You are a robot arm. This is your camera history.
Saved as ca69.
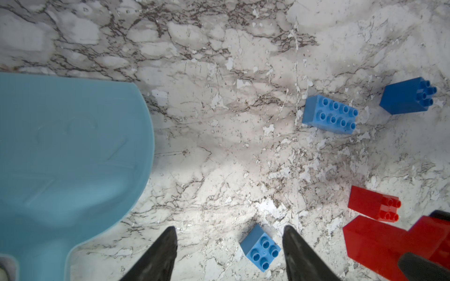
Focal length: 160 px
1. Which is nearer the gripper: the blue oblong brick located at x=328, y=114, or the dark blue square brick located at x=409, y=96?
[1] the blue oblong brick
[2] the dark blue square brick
1
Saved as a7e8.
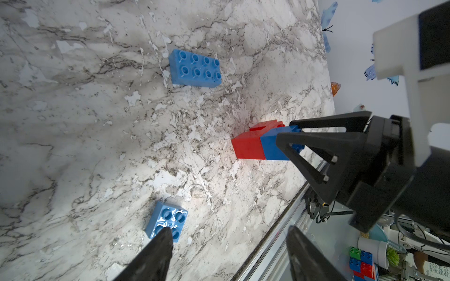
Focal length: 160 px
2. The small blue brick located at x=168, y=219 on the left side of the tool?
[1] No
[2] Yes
2
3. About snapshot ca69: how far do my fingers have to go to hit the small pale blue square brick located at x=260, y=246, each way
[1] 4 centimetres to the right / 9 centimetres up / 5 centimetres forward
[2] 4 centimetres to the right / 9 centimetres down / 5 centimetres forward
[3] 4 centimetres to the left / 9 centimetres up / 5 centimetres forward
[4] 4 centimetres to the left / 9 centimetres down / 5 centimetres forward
2
